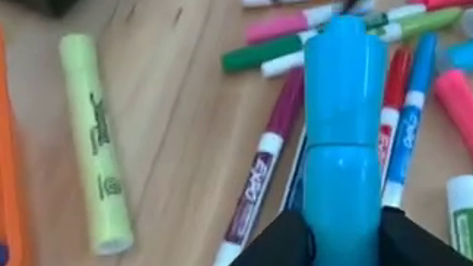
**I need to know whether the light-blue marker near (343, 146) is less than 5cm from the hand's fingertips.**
yes

